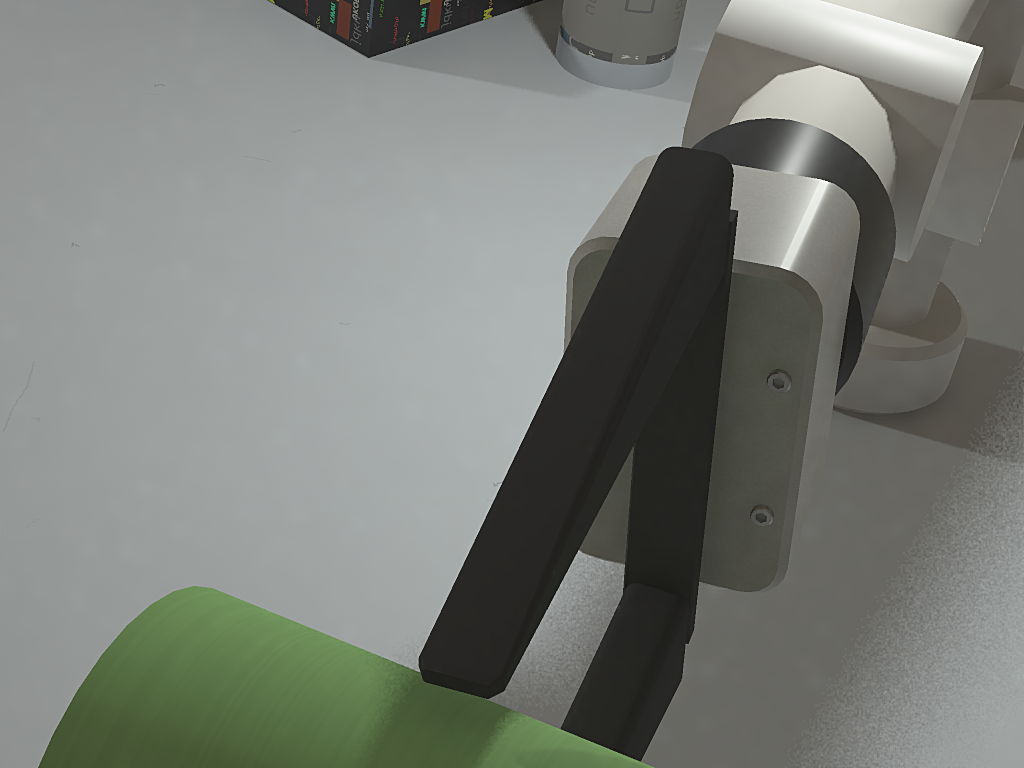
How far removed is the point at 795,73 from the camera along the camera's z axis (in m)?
0.457

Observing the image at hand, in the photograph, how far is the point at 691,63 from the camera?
0.954 meters

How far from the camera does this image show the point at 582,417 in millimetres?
262

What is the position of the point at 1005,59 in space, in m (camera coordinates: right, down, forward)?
(0.190, -0.125, 0.642)

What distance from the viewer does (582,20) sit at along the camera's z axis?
2.958 feet

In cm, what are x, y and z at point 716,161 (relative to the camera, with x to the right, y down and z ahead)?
(3.8, -4.1, 30.8)

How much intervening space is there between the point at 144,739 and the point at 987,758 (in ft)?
1.308

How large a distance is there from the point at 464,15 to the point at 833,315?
638 millimetres

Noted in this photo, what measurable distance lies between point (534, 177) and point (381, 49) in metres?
0.141

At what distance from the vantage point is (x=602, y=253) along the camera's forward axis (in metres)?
0.336

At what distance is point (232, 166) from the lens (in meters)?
0.794

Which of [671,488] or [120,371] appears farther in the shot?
[120,371]

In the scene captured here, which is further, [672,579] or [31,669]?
[31,669]

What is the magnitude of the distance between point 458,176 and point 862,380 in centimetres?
23.5

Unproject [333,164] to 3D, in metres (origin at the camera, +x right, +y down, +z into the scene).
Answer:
(-0.087, -0.106, 0.809)

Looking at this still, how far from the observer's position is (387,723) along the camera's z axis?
23.0 centimetres

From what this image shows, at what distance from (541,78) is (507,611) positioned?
707mm

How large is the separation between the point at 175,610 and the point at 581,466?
2.52 inches

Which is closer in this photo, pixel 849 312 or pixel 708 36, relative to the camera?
pixel 849 312

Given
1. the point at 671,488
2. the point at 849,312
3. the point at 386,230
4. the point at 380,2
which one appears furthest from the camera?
the point at 380,2

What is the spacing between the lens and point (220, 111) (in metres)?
0.835

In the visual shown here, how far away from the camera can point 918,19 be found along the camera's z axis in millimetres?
482

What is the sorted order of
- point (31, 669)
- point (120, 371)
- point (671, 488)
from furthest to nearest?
point (120, 371), point (31, 669), point (671, 488)
